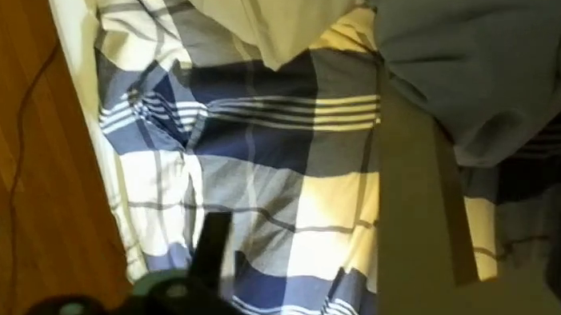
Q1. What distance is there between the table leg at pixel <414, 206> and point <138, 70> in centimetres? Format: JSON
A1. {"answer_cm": 43.1}

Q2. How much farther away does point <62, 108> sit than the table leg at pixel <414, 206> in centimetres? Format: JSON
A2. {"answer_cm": 129.8}

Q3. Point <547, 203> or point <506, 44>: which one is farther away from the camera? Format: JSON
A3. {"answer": "point <547, 203>"}

